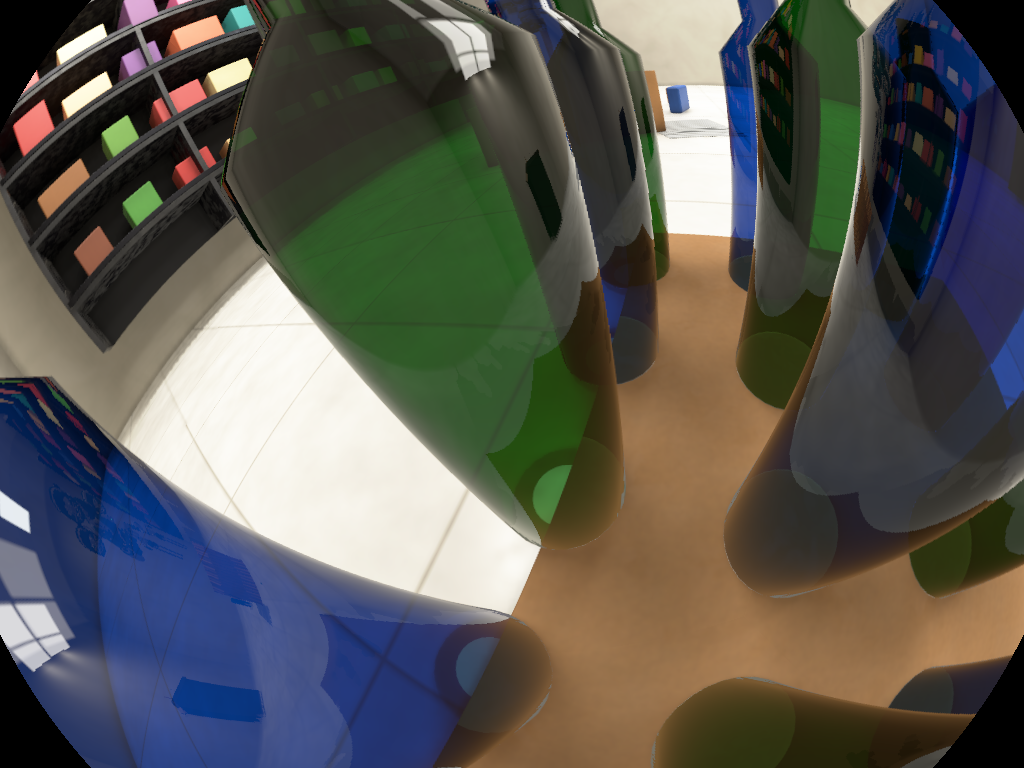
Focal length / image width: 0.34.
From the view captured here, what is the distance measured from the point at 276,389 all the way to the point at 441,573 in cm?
46.1

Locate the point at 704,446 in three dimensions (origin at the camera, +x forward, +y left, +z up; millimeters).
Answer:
(216, -138, -45)

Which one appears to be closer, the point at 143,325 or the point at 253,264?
the point at 143,325

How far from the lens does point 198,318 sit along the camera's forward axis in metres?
1.538

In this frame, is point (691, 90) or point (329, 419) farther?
point (691, 90)

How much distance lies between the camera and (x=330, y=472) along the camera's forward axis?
0.331m

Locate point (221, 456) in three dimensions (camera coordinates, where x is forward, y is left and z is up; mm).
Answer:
(435, 502, -125)

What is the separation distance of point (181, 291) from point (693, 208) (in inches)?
101.43

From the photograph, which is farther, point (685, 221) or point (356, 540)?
point (685, 221)

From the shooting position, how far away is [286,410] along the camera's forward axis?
1.446 feet

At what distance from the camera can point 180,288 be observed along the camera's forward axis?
1.383m

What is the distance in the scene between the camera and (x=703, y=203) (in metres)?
0.457

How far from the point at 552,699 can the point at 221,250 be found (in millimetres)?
2662

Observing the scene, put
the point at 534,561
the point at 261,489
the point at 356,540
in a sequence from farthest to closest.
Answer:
1. the point at 261,489
2. the point at 356,540
3. the point at 534,561

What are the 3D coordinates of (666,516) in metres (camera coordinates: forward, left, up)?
(0.196, -0.100, -0.086)

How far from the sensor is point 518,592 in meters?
0.205

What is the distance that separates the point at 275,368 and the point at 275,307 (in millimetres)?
404

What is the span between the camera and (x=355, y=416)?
37.6 centimetres

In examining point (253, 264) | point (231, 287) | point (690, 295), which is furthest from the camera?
point (253, 264)

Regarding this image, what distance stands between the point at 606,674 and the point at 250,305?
4.669ft

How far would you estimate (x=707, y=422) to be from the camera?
22.7cm

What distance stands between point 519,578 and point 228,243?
261.1cm

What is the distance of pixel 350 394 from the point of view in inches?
16.03
